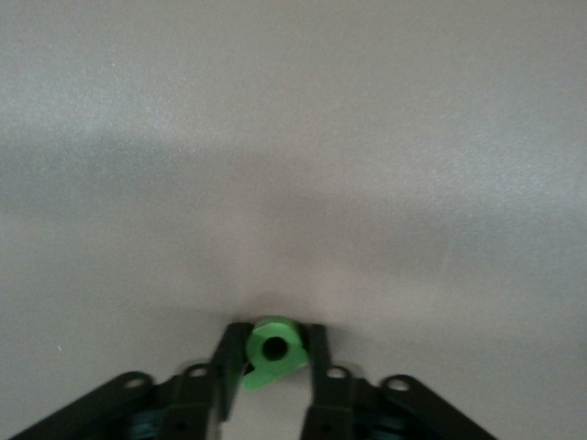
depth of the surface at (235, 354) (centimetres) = 14
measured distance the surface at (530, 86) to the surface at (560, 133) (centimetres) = 2
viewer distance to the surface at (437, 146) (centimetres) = 14
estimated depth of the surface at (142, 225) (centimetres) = 15
